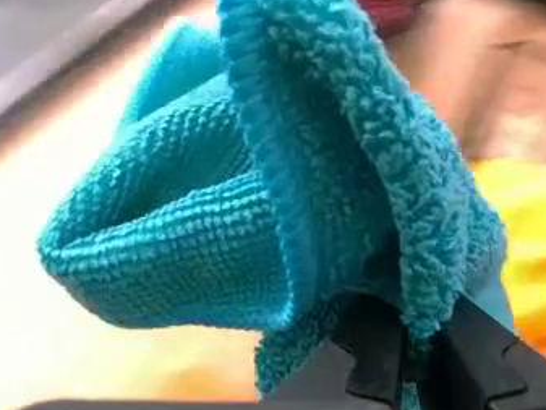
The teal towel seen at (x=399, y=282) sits 3.6 inches from the camera.
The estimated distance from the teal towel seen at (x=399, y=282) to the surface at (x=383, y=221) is 0.5 inches.
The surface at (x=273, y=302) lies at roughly 4.3 inches from the camera.
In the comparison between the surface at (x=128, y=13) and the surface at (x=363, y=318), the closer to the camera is the surface at (x=363, y=318).
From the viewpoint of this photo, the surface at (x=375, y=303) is 3.4 inches away.
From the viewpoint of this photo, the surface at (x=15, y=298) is 17.9 inches away.
